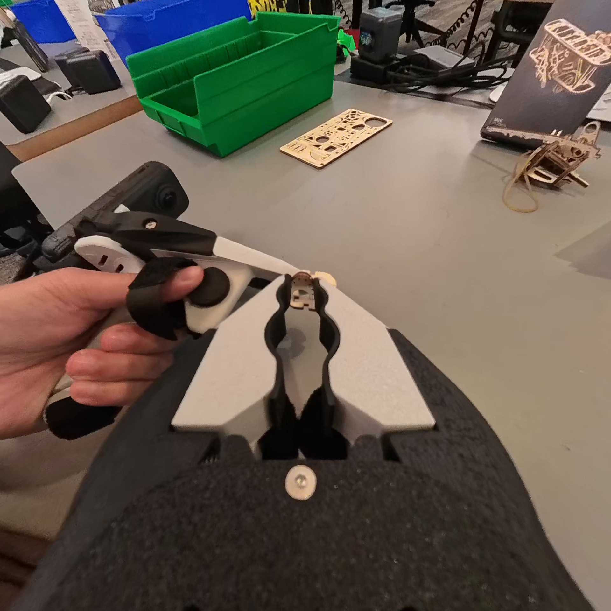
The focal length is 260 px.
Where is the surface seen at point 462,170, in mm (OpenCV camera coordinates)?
(199, -171, 325)

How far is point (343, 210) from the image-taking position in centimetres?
30.8

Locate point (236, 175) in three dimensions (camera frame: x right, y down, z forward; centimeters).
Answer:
(-10.1, -19.1, 37.6)

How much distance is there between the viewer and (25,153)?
0.491 metres

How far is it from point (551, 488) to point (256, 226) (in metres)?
0.328

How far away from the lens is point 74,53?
0.575m

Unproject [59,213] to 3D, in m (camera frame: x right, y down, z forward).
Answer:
(-0.354, -0.133, 0.368)

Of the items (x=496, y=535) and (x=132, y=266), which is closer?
(x=496, y=535)

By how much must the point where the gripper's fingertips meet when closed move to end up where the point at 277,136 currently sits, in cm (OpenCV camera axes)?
(-4.6, -26.8, 27.7)

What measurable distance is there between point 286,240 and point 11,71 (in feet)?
4.075

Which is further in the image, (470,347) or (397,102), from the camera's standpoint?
(397,102)

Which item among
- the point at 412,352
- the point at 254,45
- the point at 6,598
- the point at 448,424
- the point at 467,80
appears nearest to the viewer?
the point at 448,424

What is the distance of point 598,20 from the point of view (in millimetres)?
262

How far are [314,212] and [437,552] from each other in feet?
1.021

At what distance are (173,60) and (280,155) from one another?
0.280 m

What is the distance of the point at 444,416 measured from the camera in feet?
0.215

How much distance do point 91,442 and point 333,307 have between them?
22.5 centimetres

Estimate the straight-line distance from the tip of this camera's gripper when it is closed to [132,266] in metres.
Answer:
0.112

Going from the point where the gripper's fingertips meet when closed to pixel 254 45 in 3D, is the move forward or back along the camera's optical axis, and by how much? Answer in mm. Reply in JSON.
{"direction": "forward", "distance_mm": 367}

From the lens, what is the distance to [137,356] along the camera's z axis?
149mm

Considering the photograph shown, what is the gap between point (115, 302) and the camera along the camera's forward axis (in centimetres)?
14.1

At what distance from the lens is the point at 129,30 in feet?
1.774

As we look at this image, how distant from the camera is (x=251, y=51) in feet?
1.706

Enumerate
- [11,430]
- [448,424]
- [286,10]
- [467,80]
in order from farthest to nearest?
[286,10], [467,80], [11,430], [448,424]

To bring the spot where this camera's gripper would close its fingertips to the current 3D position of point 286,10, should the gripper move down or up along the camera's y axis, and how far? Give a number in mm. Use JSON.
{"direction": "up", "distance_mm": 1081}

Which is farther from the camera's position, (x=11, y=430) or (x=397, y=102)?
(x=397, y=102)

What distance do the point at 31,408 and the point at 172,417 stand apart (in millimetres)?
133
